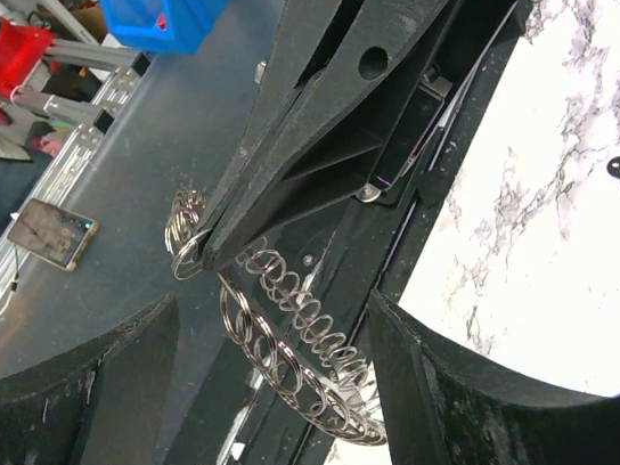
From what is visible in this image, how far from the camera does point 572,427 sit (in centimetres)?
4.6

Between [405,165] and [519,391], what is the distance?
122 mm

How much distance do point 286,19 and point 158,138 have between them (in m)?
0.571

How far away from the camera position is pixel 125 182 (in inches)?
25.38

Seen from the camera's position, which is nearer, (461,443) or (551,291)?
(461,443)

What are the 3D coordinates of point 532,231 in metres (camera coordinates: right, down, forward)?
(0.208, 0.000, 0.425)

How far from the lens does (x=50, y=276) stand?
2.033 feet

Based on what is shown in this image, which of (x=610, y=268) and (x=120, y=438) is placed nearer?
(x=120, y=438)

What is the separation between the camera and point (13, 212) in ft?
2.914

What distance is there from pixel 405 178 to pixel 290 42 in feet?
1.224

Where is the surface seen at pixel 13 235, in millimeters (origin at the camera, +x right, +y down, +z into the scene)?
(-458, 4, 667)

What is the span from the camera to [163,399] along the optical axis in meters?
0.125

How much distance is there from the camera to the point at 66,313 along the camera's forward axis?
57.9cm

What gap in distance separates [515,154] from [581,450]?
1.524 ft

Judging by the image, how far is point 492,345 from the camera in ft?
1.295

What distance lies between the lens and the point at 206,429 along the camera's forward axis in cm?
44.7

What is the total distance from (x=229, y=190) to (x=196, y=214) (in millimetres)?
35

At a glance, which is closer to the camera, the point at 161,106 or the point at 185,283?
the point at 185,283

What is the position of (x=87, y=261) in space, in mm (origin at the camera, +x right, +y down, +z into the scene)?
(-310, 40, 606)

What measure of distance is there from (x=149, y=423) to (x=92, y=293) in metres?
0.527

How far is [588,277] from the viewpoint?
39.2cm

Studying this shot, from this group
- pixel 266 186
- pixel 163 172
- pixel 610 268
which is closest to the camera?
pixel 266 186

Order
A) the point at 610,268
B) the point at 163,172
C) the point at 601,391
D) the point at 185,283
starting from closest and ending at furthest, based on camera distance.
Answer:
the point at 601,391 < the point at 610,268 < the point at 185,283 < the point at 163,172
